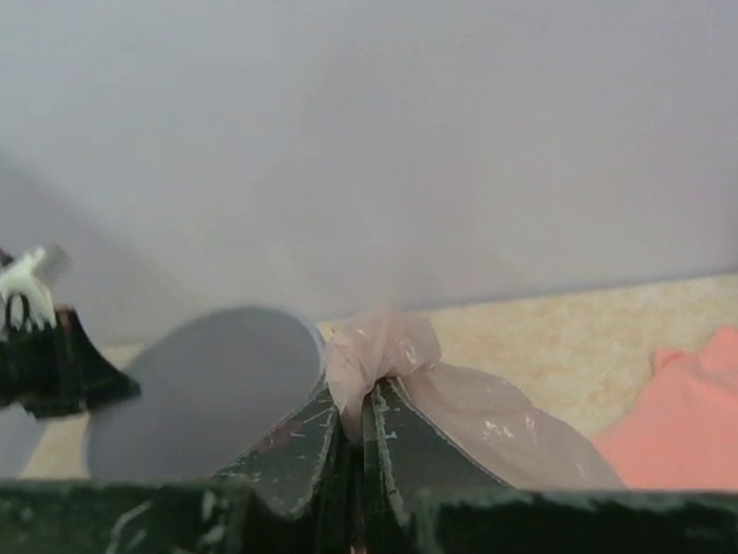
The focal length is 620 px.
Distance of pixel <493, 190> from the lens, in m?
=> 0.787 meters
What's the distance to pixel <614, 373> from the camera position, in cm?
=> 76.7 centimeters
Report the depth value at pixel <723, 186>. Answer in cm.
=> 73.3 centimeters
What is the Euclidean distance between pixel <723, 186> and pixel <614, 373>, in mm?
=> 261 millimeters
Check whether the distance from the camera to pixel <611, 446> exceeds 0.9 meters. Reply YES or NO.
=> NO
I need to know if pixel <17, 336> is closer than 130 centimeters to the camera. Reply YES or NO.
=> YES
